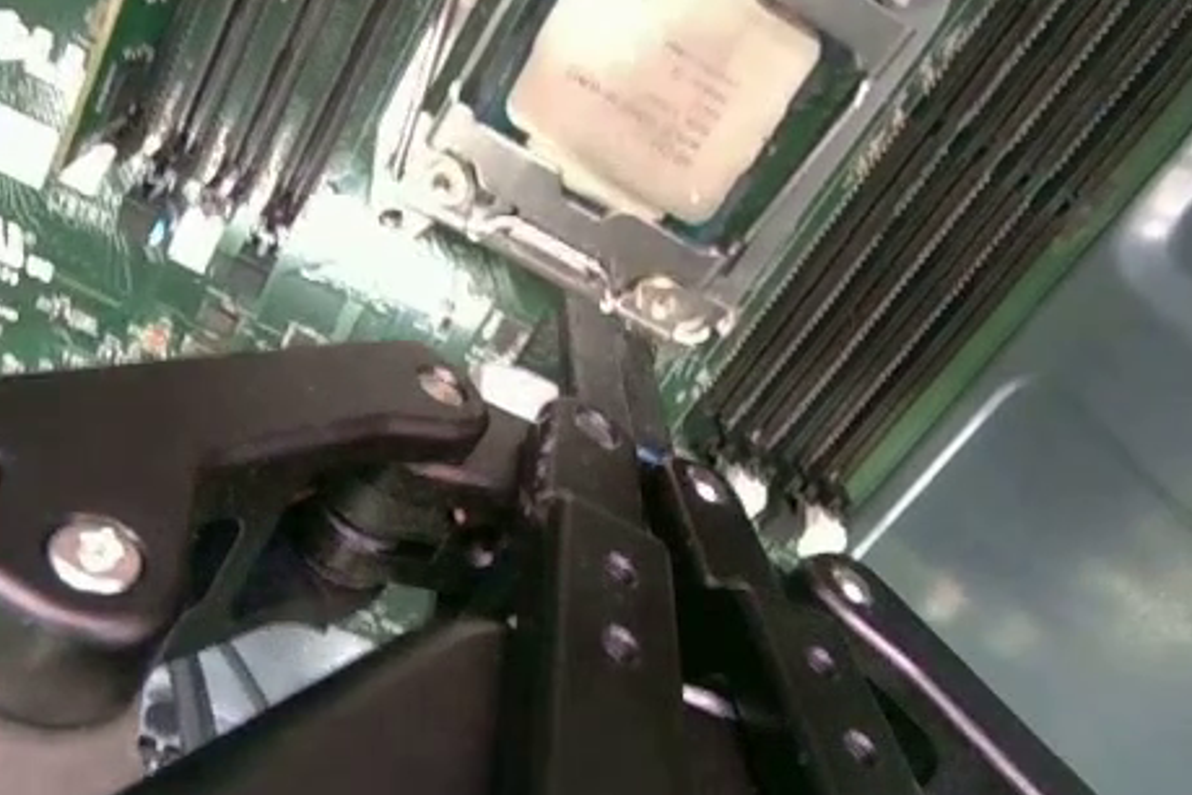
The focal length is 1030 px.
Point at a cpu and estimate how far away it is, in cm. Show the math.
Position in the image: (668, 61)
Opposite edges: (552, 12), (765, 141)
Apparent span = sqrt((765 - 552)^2 + (141 - 12)^2) = 249 px
Actual span ≈ 4.3 cm
Depth = focal length * actual span / apparent span = 1030 * 4.3 / 249 = 17.8 cm
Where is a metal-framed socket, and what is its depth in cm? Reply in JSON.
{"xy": [466, 164], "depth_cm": 18.6}
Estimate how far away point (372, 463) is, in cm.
11.0
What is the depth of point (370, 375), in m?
0.116
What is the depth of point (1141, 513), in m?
0.165
